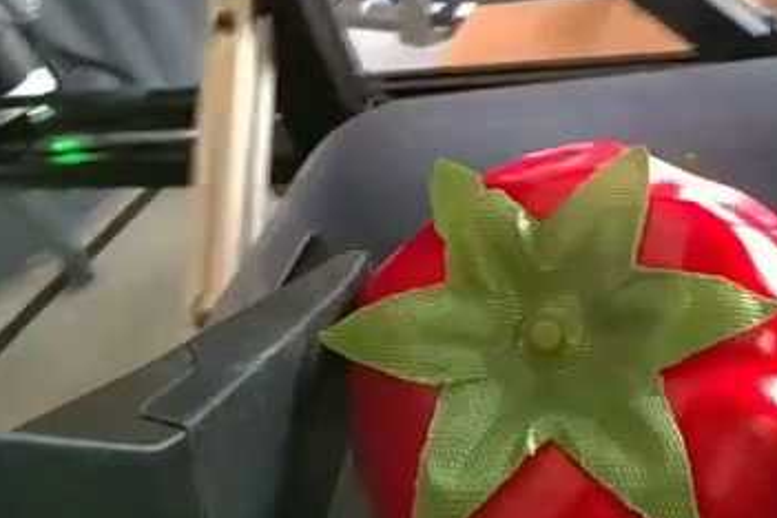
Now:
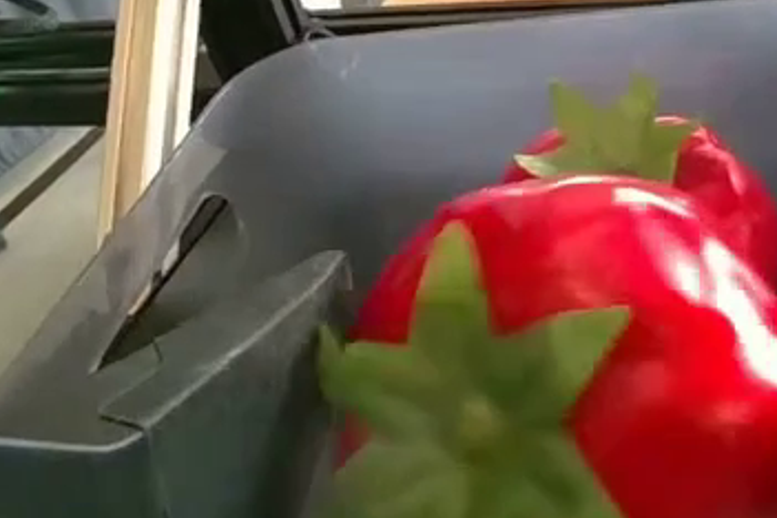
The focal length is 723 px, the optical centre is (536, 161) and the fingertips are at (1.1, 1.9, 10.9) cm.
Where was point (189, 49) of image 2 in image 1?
[266, 121]
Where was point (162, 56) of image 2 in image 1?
[243, 129]
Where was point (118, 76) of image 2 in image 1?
[204, 151]
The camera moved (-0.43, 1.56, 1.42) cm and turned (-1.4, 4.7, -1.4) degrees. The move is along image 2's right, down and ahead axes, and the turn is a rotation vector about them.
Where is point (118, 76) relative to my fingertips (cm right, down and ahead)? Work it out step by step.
Same point in image 1: (204, 151)
Lens distortion: small
Corrected for the turn = (204, 151) rotated by (1.4, -4.7, 1.4) degrees = (129, 123)
Shift in y = 123 − 76 = 47 px
Pixels from centre = 123 − 161 = -38 px
Depth = (focal length × move down − pixels from centre × move ahead) ÷ shift = (723 × 1.56 − (-38) × 1.42) ÷ 47 = (1127.88 − (-53.96)) ÷ 47 = 1181.84 ÷ 47 = 25.1 cm
Right of the camera ≈ -14.7 cm
Down from the camera ≈ -3.0 cm
Offset = (right, down, depth) − fingertips = (-14.7, -3.0, 25.1) − (1.1, 1.9, 10.9) = (-15.8, -4.9, 14.2) cm
Between the fingers? no
